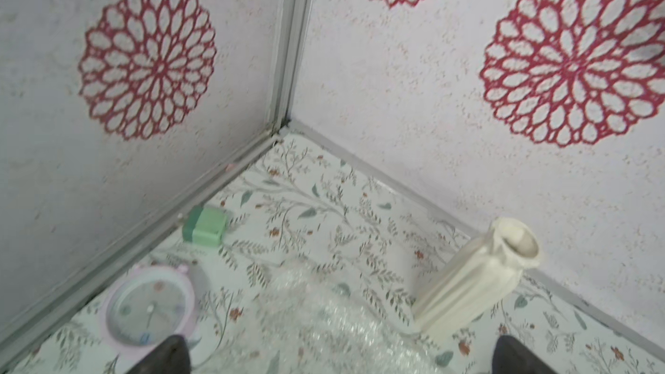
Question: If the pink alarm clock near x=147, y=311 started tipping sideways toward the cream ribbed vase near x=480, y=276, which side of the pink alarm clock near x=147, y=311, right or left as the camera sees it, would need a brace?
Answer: Right.

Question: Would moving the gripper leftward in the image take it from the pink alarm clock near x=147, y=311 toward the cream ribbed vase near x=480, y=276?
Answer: No.

